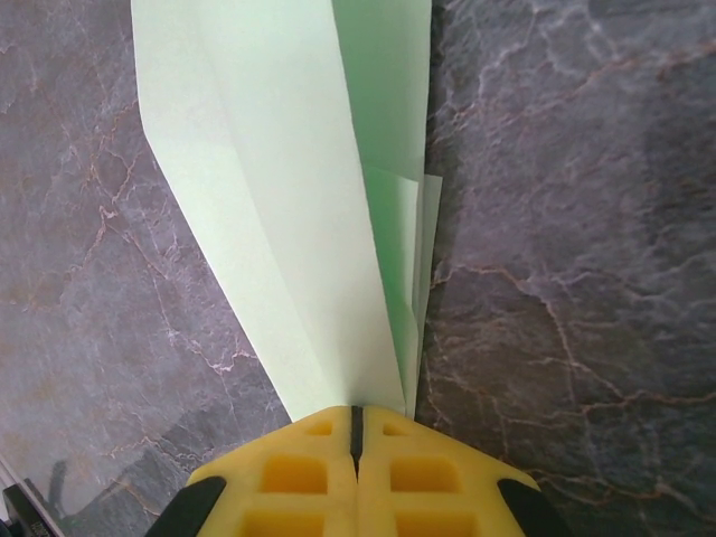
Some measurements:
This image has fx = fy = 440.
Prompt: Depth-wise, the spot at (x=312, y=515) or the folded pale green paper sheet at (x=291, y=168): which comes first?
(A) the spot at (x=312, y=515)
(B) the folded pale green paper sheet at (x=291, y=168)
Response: A

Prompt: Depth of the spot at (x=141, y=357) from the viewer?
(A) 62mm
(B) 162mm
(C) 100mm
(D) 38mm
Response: B

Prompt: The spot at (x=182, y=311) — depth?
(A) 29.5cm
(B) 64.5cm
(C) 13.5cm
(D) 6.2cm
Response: C

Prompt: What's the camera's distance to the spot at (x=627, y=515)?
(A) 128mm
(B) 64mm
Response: B

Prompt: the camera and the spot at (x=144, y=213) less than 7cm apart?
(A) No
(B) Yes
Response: A

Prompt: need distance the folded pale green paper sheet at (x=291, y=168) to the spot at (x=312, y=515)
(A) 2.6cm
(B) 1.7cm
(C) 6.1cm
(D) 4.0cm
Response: C

